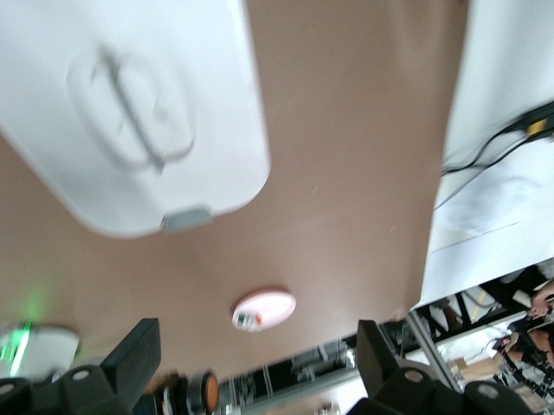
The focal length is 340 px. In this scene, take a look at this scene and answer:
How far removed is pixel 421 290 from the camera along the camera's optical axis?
118.5cm

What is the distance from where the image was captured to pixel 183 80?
31.0cm

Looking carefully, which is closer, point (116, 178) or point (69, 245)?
point (116, 178)

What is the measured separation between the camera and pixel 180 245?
0.696m

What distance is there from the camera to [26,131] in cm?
30.9

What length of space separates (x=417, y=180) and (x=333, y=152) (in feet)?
0.804

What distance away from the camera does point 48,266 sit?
641 mm

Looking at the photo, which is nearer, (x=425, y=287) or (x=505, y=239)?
(x=505, y=239)

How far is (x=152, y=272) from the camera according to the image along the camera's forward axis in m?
0.736

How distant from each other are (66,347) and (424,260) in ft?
3.276

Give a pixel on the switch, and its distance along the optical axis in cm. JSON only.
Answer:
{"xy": [202, 392], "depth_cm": 30.1}

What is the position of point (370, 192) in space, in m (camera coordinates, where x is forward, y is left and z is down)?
(0.733, -0.197, -0.041)

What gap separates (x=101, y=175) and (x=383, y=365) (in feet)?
1.130

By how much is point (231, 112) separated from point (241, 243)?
1.426 feet

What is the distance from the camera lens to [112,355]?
11.7 centimetres

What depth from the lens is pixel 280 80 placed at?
0.497 m

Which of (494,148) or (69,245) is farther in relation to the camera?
(494,148)

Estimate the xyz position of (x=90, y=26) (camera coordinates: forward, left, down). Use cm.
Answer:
(26.2, 14.9, -14.6)
